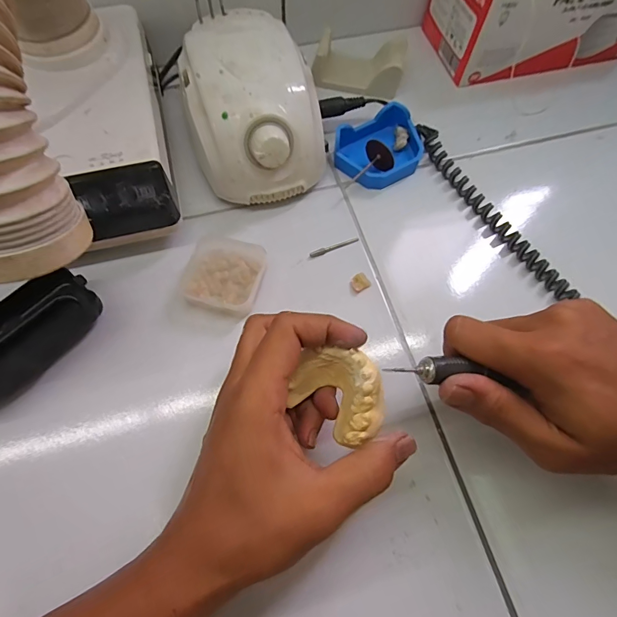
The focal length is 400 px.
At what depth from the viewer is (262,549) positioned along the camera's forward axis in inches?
7.02

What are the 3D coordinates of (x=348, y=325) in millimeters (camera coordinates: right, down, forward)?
(23, 10, 229)

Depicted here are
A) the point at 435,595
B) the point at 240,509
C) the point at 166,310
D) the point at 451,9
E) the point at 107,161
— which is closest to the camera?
the point at 240,509

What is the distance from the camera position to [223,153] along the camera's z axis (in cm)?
30.3

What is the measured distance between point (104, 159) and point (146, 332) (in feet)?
0.415

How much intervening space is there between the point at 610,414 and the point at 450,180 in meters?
0.232

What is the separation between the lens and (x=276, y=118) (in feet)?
0.967

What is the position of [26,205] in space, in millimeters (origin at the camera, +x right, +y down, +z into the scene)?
(-124, -45, 175)

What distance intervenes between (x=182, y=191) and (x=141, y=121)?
67mm

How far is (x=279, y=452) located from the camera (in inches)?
7.69

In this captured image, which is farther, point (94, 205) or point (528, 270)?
point (528, 270)

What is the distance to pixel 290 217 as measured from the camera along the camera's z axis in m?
0.341

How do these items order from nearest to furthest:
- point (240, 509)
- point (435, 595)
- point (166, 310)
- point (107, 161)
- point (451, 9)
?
point (240, 509), point (435, 595), point (107, 161), point (166, 310), point (451, 9)

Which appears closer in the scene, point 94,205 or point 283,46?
point 94,205

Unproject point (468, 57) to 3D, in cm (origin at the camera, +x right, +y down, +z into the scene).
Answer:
(15.6, -24.4, 38.6)

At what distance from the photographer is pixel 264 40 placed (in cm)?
30.9

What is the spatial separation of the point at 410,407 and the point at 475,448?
0.050 metres

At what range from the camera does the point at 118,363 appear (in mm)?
297

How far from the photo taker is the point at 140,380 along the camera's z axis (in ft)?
0.989

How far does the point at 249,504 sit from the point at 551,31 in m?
0.465

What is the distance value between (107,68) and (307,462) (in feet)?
1.063

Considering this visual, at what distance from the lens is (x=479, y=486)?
26.3 cm

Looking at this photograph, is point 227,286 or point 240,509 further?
point 227,286
